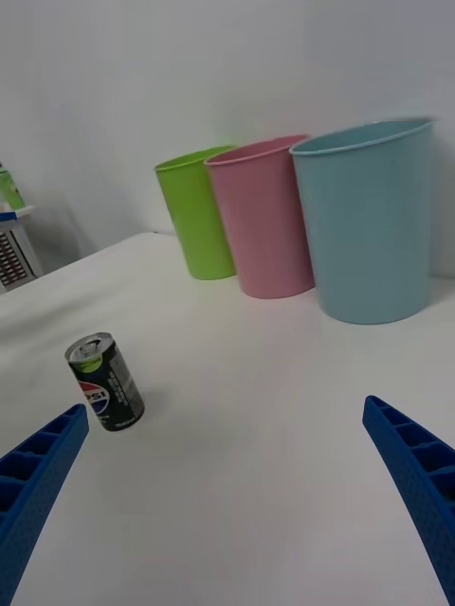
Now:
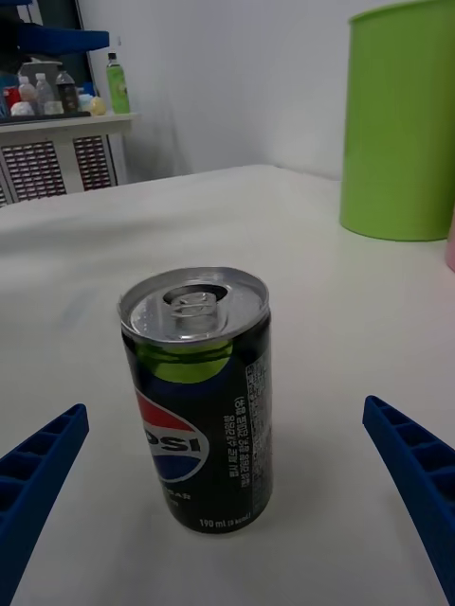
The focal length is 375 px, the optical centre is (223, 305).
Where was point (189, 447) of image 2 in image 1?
[101, 395]
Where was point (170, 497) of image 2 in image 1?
[101, 420]
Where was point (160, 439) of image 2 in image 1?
[91, 396]
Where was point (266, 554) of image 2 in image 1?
[142, 428]
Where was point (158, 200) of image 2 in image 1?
[70, 284]
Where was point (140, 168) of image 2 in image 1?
[46, 245]
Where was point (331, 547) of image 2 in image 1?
[165, 418]
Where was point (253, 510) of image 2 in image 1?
[135, 416]
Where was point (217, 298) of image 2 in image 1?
[96, 343]
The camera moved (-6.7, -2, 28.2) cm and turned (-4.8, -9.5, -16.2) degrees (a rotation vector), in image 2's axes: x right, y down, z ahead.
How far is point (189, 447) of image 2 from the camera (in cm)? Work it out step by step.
Same point in image 1: (101, 395)
Lens distortion: small
With the camera's turn undone = (101, 395) rotated by (4.8, 9.5, 16.2) degrees = (153, 333)
Shift in y = 333 - 447 = -114 px
Pixels from centre = 333 - 305 = 28 px
Depth = (focal length * move down - pixels from centre * move ahead) / shift = (375 * (-2) - 28 * 28.2) / (-114) = (-750 - 789.6) / (-114) = -1539.6 / (-114) = 13.5 cm
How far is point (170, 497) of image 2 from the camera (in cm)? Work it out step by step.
Same point in image 1: (101, 420)
Lens distortion: small
With the camera's turn undone = (101, 420) rotated by (4.8, 9.5, 16.2) degrees = (147, 355)
Shift in y = 355 - 497 = -142 px
Pixels from centre = 355 - 305 = 50 px
Depth = (focal length * move down - pixels from centre * move ahead) / shift = (375 * (-2) - 50 * 28.2) / (-142) = (-750 - 1410) / (-142) = -2160 / (-142) = 15.2 cm
